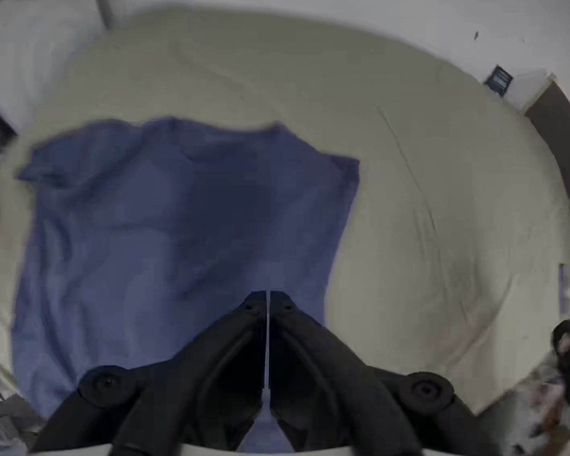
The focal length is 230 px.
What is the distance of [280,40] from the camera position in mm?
419

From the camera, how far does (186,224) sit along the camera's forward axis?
247 mm

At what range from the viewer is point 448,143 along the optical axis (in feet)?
1.280

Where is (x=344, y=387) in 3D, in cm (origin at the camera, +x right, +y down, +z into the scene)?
(1.7, 4.6, 5.5)

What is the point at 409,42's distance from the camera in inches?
23.23

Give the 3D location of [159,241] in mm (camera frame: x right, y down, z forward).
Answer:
(-141, 19, 234)

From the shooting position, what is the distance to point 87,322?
0.620 ft

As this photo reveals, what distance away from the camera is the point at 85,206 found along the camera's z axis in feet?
0.733

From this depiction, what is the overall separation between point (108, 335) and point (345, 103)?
500 millimetres

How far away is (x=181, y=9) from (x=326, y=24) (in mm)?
483

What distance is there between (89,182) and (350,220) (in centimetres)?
35.7

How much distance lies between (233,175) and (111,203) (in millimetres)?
165

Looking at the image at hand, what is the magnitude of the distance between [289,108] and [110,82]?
0.367 metres

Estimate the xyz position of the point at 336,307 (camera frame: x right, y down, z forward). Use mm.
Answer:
(60, 93, 256)

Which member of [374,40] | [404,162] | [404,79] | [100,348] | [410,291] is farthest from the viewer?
[374,40]

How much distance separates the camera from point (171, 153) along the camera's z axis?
0.882 feet

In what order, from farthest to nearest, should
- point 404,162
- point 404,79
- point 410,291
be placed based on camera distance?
point 404,79 → point 404,162 → point 410,291

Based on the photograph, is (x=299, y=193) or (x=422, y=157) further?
(x=422, y=157)

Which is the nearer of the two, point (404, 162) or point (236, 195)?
point (236, 195)

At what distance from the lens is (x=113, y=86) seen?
0.295 m

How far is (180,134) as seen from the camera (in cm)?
27.9

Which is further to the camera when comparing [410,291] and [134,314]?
[410,291]

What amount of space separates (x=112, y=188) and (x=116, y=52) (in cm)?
41.3
